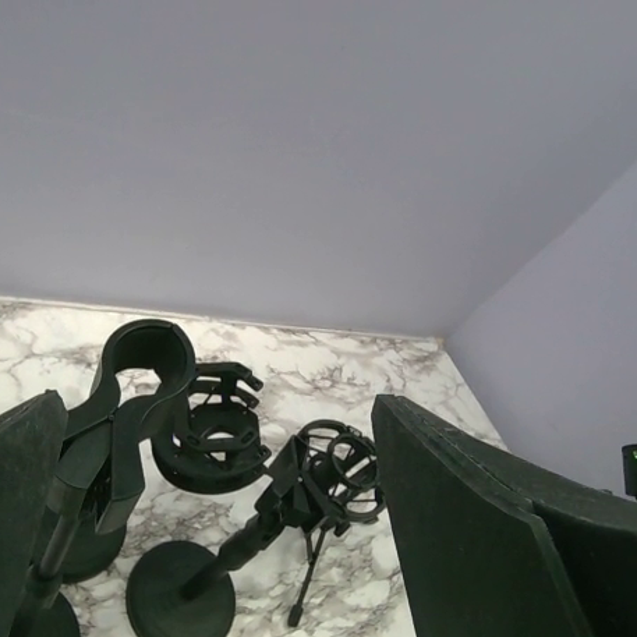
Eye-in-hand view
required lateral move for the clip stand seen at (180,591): Left
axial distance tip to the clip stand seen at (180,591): 0.07 m
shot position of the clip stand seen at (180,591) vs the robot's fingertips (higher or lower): Lower
